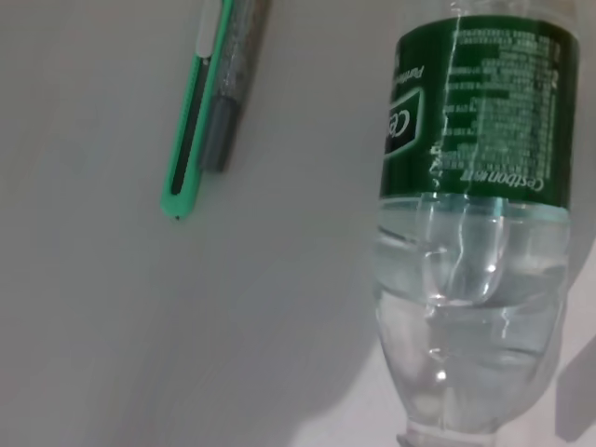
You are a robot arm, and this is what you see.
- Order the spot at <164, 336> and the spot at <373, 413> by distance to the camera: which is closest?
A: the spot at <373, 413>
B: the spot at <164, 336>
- A
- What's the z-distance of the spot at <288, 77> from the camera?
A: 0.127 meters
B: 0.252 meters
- B
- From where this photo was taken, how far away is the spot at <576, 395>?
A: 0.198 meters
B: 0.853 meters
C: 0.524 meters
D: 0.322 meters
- A
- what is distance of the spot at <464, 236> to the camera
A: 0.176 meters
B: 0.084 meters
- A
